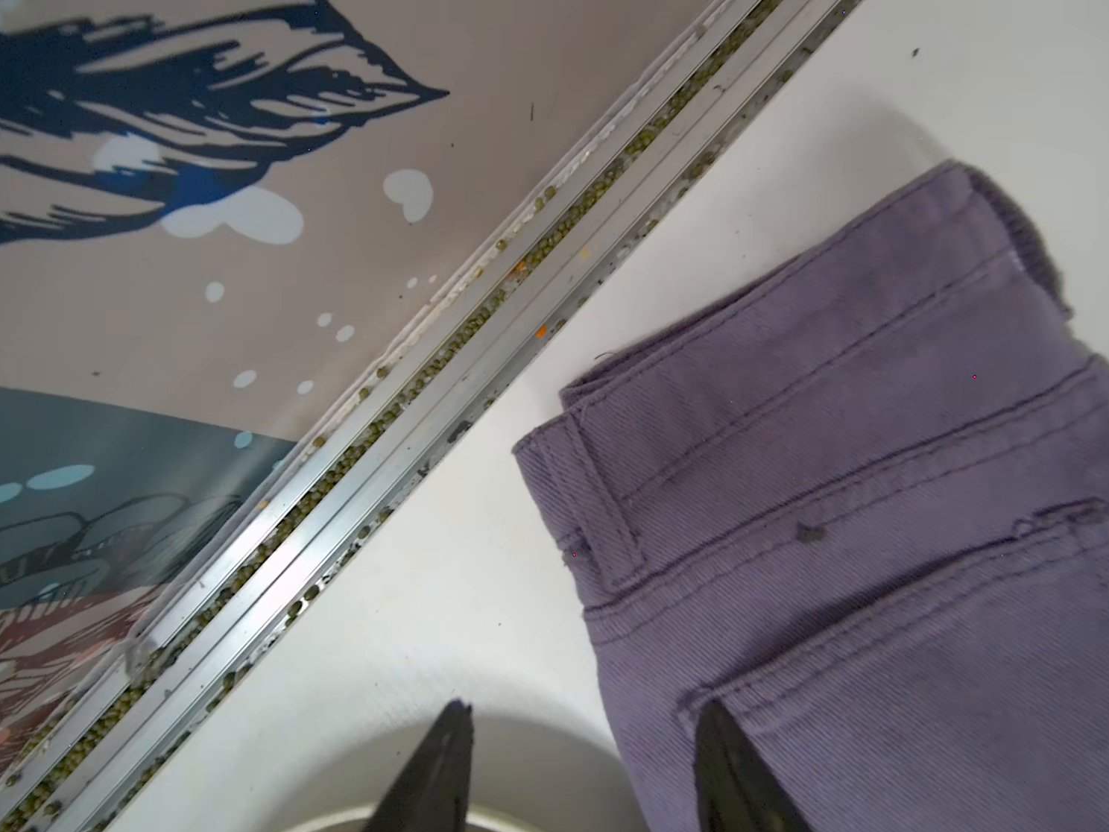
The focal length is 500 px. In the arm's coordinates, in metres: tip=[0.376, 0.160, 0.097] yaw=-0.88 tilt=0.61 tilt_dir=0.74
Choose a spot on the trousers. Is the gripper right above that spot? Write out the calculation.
Trousers: pixel (873, 523)
Going straight down, the gripper lands at: (587, 637)
Error right in the image ≈ 0.088 m
Error up in the image ≈ 0.033 m
Image right, in the arm's axes = (cos(yaw), sin(yaw)) = (cos(-0.88), sin(-0.88)) = (0.637, -0.771)
Image up, in the arm's axes = (-sin(yaw), cos(yaw)) = (0.771, 0.637)
Move = error right × image right + error up × image up = 0.088 × (0.637, -0.771) + 0.033 × (0.771, 0.637) = (0.081, -0.047) m
Goal = tip + move = (0.376, 0.160) + (0.081, -0.047) = (0.457, 0.113) m
Distance to move = √(0.081² + (-0.047)²) = 0.094 m
Lined up (within 0.02 m)? 0.094 ≥ 0.02, so no
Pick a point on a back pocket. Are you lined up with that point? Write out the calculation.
Back pocket: pixel (982, 734)
Going straight down, the gripper lands at: (587, 637)
Error right in the image ≈ 0.114 m
Error up in the image ≈ -0.023 m
Image right, in the arm's axes = (cos(yaw), sin(yaw)) = (cos(-0.88), sin(-0.88)) = (0.637, -0.771)
Image up, in the arm's axes = (-sin(yaw), cos(yaw)) = (0.771, 0.637)
Move = error right × image right + error up × image up = 0.114 × (0.637, -0.771) + (-0.023) × (0.771, 0.637) = (0.055, -0.103) m
Goal = tip + move = (0.376, 0.160) + (0.055, -0.103) = (0.431, 0.057) m
Distance to move = √(0.055² + (-0.103)²) = 0.117 m
Lined up (within 0.02 m)? 0.117 ≥ 0.02, so no
